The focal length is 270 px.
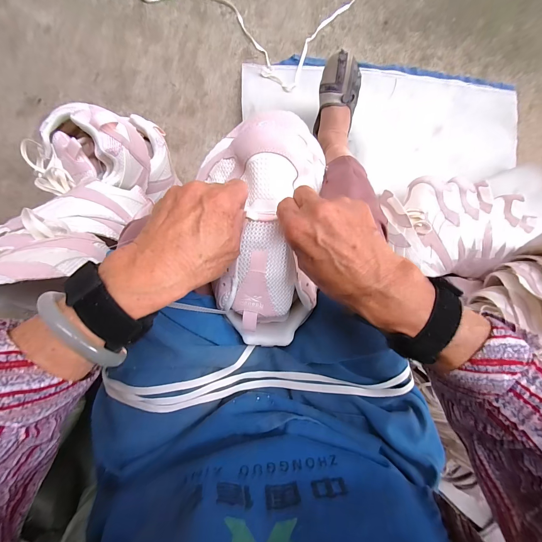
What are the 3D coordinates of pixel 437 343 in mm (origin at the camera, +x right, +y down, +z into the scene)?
(115, 50, 187)

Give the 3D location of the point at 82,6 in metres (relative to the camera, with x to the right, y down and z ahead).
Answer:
(-0.462, -0.647, 0.664)

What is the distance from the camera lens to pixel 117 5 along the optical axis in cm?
67.4

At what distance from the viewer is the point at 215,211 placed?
0.21 meters

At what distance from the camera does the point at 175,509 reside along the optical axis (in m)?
0.22

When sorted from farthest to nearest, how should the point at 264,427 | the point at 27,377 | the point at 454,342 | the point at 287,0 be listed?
the point at 287,0 > the point at 264,427 > the point at 454,342 > the point at 27,377

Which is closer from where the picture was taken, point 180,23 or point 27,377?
point 27,377

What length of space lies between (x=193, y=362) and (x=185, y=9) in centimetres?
87.2

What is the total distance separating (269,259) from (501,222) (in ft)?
2.09

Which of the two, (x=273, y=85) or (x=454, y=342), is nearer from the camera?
(x=454, y=342)

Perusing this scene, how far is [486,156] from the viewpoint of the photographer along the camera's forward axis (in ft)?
2.51

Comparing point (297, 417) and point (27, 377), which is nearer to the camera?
point (27, 377)

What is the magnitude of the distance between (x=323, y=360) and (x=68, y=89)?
83.7 cm

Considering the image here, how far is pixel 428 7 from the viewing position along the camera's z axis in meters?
0.76

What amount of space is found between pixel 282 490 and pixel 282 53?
891 millimetres

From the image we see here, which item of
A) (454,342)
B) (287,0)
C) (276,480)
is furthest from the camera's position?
(287,0)

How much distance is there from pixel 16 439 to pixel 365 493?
0.25 m

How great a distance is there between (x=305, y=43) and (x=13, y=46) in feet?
2.31

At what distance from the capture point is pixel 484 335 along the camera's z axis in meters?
0.19

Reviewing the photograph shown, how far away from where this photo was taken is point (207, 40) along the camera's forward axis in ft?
2.28

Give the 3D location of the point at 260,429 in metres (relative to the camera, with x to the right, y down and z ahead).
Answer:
(-0.011, 0.168, 0.288)

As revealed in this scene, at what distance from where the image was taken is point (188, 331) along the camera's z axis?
0.29 metres

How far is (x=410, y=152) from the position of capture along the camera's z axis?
2.430 ft
